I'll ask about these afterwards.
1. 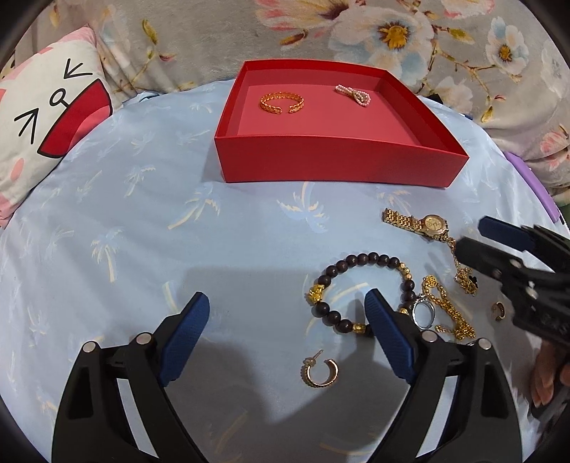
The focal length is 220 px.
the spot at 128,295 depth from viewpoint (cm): 11.3
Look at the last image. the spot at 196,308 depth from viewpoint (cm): 9.5
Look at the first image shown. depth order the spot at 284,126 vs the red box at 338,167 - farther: spot at 284,126
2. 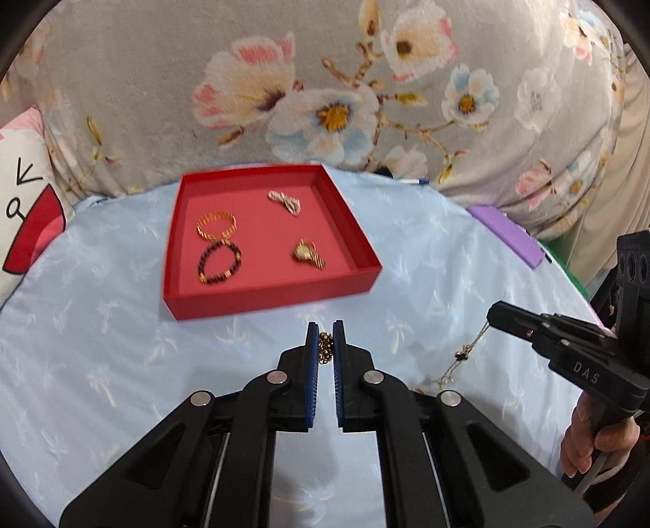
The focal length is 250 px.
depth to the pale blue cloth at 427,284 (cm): 34.8
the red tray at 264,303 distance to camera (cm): 26.0
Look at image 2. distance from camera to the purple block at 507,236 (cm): 52.2
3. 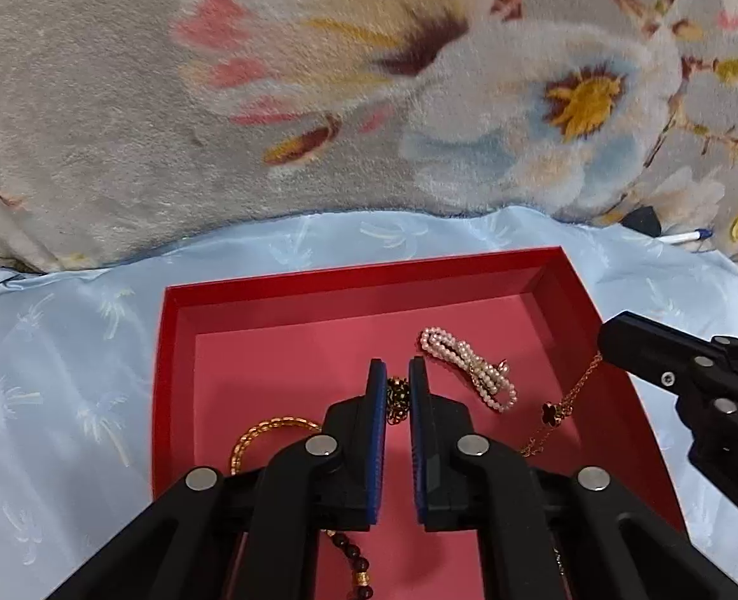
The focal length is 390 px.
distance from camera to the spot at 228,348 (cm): 22.9
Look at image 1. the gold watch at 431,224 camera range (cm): 15.2
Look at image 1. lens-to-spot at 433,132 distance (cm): 20.3
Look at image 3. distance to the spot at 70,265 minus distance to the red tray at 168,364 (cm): 10.2
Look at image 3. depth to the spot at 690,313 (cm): 25.4
